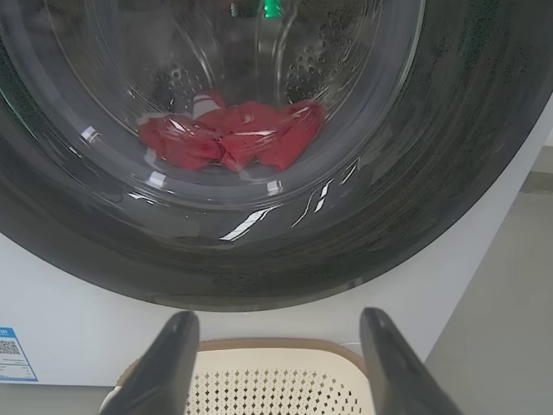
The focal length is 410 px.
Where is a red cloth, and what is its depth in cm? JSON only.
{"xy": [242, 132], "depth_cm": 39.0}
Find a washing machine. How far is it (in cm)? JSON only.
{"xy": [2, 70], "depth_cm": 28.6}
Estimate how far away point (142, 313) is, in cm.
43.7
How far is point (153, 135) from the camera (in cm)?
38.9
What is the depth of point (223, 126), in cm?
38.7
